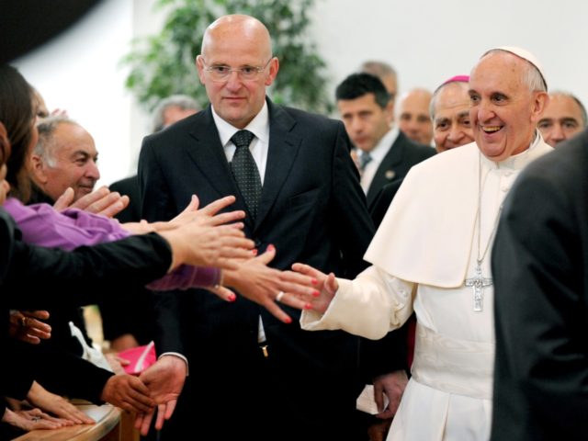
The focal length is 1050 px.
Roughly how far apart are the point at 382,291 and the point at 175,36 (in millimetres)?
7553

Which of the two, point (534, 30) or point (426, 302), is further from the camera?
point (534, 30)

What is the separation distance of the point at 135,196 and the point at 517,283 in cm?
374

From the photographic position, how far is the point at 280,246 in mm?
4121

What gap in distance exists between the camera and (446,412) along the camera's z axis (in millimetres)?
3609

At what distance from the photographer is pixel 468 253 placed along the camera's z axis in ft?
12.1

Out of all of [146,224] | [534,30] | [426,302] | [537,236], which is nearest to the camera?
[537,236]

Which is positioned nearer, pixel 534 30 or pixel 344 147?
pixel 344 147

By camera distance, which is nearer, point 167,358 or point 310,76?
point 167,358

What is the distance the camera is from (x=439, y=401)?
364 centimetres

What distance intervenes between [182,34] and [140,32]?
99cm

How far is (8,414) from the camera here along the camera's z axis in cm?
379

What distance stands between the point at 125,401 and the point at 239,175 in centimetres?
101

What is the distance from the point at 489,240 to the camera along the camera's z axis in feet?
12.2

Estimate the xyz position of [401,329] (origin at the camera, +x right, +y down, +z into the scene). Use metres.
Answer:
(0.45, 0.46, 4.43)

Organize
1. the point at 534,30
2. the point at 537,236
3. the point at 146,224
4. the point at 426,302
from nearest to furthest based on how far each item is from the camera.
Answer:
1. the point at 537,236
2. the point at 146,224
3. the point at 426,302
4. the point at 534,30

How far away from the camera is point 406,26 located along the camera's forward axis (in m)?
10.9

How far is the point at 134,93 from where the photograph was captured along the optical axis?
1127cm

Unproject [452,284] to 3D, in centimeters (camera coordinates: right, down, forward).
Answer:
(55, 22, 363)

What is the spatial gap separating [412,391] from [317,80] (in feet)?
25.0

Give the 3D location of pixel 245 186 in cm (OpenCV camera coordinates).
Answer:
(-19, -14, 423)

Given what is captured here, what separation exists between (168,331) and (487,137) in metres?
1.40

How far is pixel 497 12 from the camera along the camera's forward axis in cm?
1029
